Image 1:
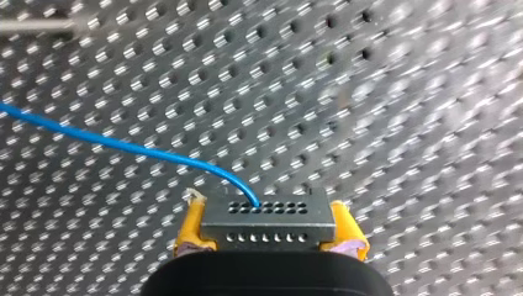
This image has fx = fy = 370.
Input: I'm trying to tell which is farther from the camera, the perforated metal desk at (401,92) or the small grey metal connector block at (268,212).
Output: perforated metal desk
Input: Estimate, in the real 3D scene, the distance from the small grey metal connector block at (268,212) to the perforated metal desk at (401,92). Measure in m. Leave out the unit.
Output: 0.137
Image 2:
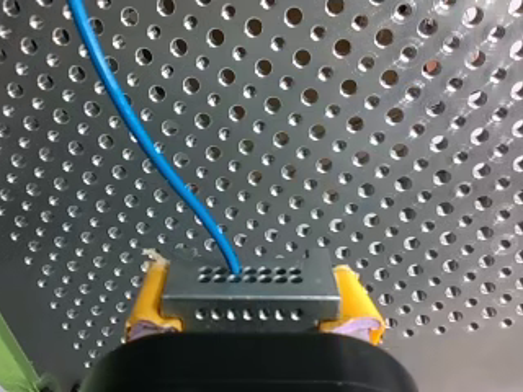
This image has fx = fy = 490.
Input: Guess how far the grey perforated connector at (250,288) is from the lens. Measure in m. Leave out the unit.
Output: 0.109
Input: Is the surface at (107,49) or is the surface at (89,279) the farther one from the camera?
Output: surface at (89,279)
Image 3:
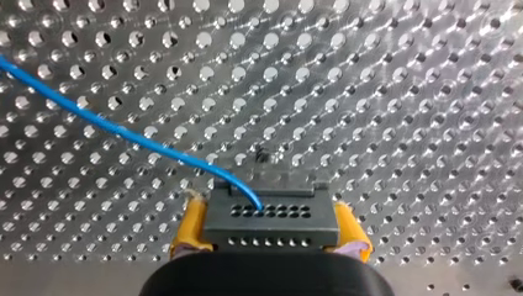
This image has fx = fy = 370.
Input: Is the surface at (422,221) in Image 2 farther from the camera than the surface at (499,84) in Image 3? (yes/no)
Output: yes
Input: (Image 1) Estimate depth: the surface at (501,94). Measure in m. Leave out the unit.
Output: 0.206
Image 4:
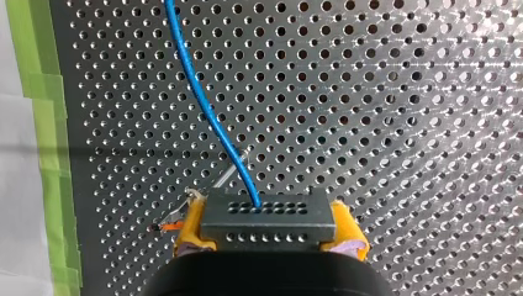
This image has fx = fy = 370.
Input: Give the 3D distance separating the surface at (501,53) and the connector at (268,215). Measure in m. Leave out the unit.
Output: 0.298
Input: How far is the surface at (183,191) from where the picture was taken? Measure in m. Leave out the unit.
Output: 0.402
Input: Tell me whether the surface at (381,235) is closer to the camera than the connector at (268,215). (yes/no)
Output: no
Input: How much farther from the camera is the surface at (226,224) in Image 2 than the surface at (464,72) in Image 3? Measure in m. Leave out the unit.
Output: 0.069
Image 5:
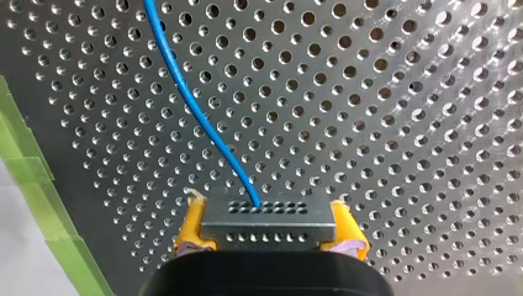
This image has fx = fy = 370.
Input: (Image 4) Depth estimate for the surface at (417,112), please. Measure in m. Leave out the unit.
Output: 0.335
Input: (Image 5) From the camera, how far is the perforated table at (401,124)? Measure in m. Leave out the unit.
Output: 0.263
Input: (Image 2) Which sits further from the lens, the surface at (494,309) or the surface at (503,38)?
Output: surface at (494,309)
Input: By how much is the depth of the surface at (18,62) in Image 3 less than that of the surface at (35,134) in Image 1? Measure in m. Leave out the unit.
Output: 0.040
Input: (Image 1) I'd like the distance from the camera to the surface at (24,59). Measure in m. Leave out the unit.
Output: 0.250
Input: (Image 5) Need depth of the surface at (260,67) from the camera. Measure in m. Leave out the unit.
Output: 0.265
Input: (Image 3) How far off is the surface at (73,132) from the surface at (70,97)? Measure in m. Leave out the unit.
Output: 0.024
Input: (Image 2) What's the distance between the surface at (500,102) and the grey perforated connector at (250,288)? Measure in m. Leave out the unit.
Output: 0.198
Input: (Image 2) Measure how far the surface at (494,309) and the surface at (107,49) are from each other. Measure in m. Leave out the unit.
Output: 0.275
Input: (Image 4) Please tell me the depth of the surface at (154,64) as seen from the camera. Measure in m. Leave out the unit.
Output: 0.369
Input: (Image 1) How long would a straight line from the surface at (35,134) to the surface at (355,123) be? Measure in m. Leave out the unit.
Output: 0.224
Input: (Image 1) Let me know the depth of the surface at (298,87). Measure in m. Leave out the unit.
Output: 0.224
